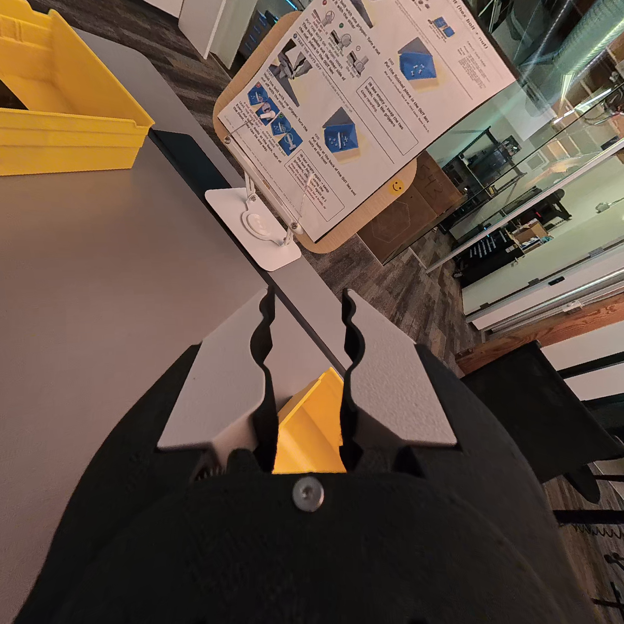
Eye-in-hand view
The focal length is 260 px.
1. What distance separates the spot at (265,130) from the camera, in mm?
That's 459 mm.
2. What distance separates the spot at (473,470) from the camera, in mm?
That's 57 mm.
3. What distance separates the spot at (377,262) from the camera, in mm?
That's 2892 mm.
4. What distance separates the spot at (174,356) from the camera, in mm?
That's 369 mm.
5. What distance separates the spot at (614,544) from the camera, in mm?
That's 3093 mm.
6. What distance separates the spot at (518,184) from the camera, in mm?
That's 4463 mm.
